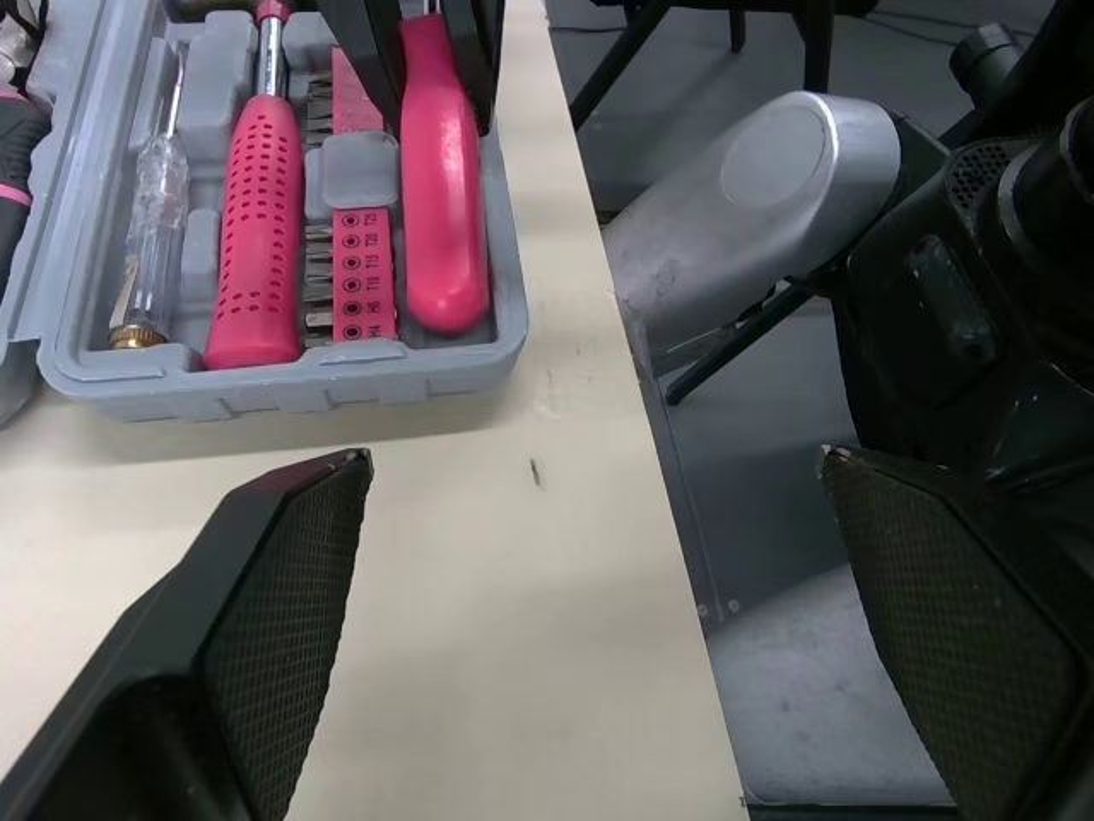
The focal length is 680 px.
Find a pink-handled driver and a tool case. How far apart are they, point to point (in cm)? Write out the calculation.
Pink-handled driver: at (252, 332), depth ≈ 17.1 cm
Tool case: at (105, 67), depth ≈ 21.6 cm
Difference across the image ≈ 11.3 cm
Depth difference = 21.6 - 17.1 = 4.5 cm
Total distance = sqrt(difference across the image^2 + depth difference^2) = sqrt(11.3^2 + 4.5^2) = 12.2 cm
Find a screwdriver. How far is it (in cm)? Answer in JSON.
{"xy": [161, 200], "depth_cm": 19.4}
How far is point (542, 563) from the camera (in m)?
0.168
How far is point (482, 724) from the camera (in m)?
0.151
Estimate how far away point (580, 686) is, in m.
0.156
